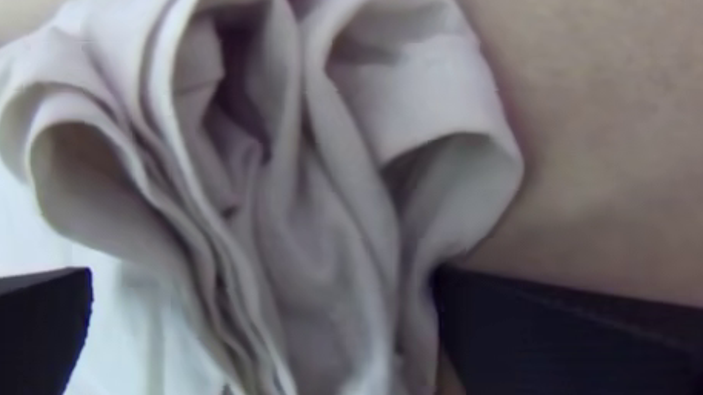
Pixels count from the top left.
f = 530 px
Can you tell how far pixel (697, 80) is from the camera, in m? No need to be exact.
About 0.08 m.
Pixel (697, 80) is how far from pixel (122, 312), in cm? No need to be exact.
About 13 cm.
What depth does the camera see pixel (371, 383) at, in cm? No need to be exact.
About 10 cm.
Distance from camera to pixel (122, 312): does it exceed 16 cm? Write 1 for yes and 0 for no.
0
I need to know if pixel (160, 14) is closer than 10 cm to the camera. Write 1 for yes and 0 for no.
1
